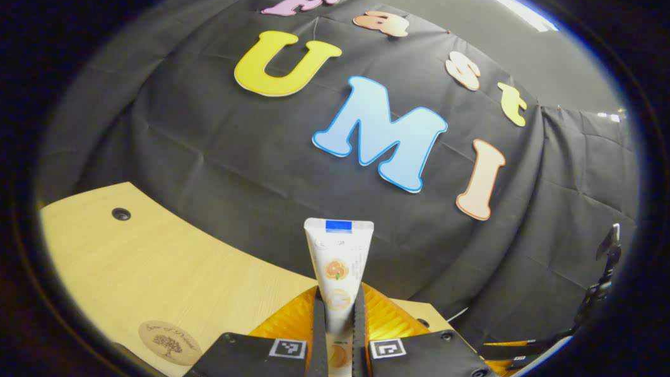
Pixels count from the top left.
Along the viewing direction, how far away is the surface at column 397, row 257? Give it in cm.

72.0 cm.

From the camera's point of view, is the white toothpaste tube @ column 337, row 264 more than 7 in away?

No.

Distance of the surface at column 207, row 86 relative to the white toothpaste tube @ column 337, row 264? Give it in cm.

83.6 cm.

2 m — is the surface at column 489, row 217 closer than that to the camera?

Yes.

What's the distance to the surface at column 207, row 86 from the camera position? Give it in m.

0.566 m.

